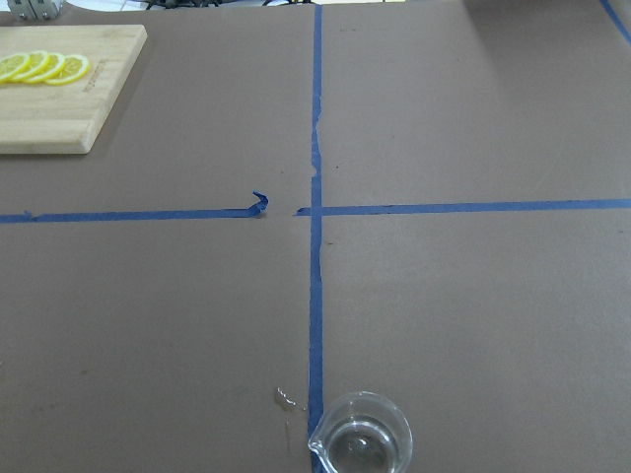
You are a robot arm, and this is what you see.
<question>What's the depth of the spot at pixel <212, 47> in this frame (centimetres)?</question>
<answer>about 60.0 centimetres</answer>
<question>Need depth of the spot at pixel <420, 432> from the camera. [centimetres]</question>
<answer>about 29.7 centimetres</answer>
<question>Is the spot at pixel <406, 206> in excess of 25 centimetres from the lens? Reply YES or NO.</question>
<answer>YES</answer>
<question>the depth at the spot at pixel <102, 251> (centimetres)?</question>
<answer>about 39.6 centimetres</answer>
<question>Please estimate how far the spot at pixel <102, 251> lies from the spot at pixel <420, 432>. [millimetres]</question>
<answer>about 296 millimetres</answer>
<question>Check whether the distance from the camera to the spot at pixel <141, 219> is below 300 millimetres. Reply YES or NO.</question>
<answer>NO</answer>
